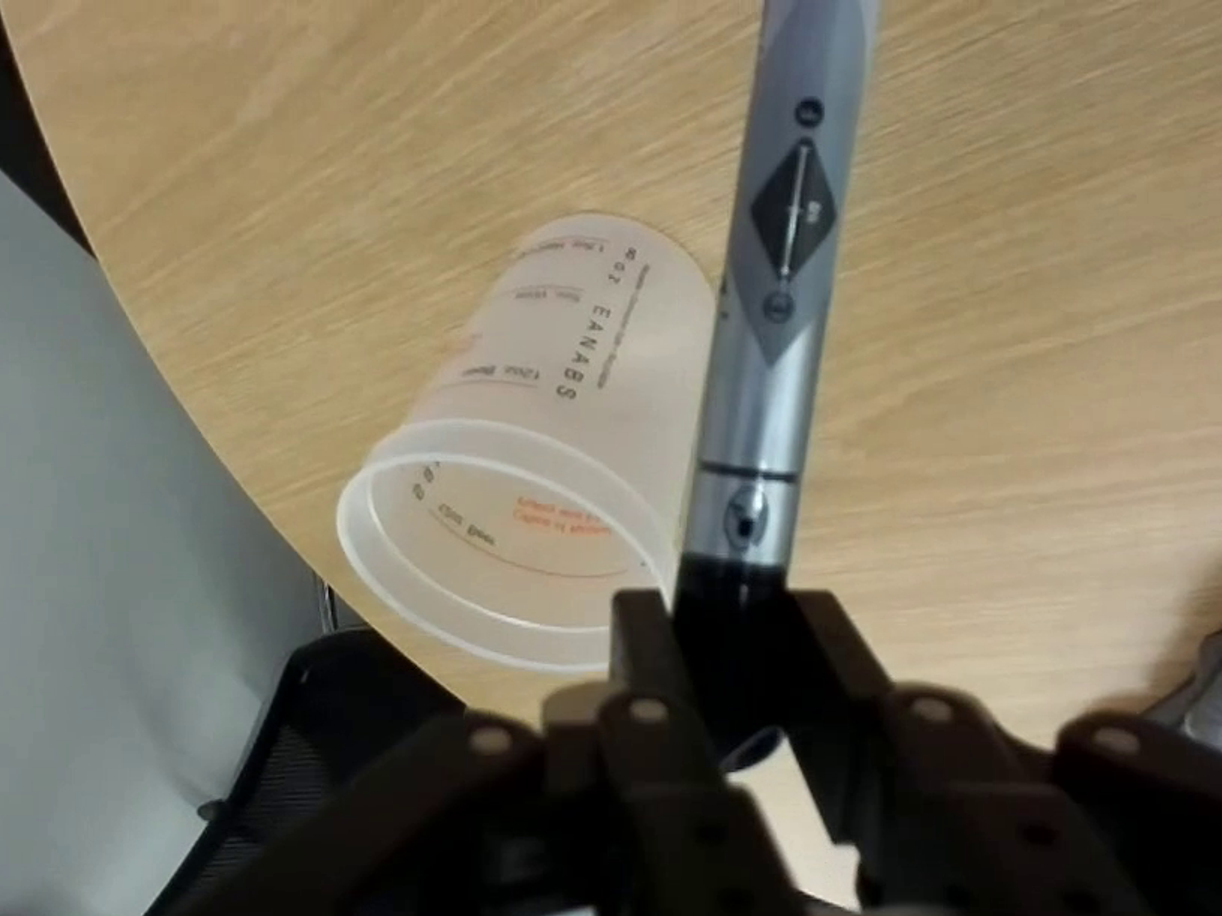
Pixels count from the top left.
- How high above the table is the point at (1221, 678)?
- 0.9 inches.
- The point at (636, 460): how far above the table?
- 3.6 inches.
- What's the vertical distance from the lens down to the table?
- 10.5 inches.
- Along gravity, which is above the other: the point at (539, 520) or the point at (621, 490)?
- The point at (621, 490).
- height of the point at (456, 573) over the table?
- 3.7 inches.
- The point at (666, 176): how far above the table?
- 0.0 inches.
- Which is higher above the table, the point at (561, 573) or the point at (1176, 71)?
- The point at (561, 573).
